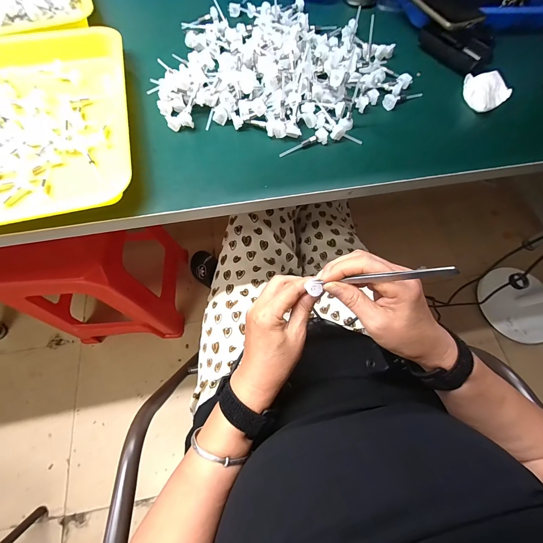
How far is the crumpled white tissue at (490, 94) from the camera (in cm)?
38.0
